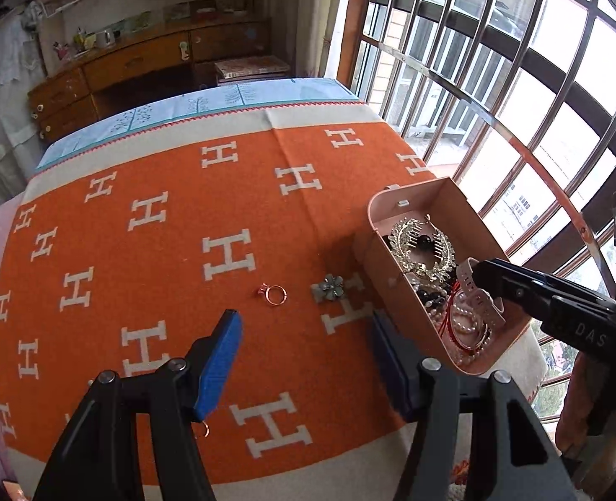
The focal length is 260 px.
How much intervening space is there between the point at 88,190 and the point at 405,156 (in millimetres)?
457

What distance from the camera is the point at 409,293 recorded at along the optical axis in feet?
0.581

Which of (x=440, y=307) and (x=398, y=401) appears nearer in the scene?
(x=398, y=401)

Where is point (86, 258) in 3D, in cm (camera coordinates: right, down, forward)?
(-23.9, 1.1, 20.2)

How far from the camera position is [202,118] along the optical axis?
346 mm

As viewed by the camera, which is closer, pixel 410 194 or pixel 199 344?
pixel 199 344

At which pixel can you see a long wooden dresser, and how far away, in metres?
(145,64), 0.702 metres

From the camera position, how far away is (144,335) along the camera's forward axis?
177mm

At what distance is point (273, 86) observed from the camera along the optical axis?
434 millimetres

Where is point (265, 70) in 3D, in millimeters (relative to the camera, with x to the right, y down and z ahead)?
(-150, -629, 735)

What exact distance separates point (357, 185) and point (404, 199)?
0.217 ft

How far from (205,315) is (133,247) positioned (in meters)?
0.111

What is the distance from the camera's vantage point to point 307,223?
0.839 feet

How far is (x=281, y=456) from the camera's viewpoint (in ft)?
0.471

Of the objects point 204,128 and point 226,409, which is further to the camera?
point 204,128

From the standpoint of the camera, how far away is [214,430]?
0.148 m

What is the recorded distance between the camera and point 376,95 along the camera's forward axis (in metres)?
0.822

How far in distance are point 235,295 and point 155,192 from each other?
0.165 meters

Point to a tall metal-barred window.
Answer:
(500,85)
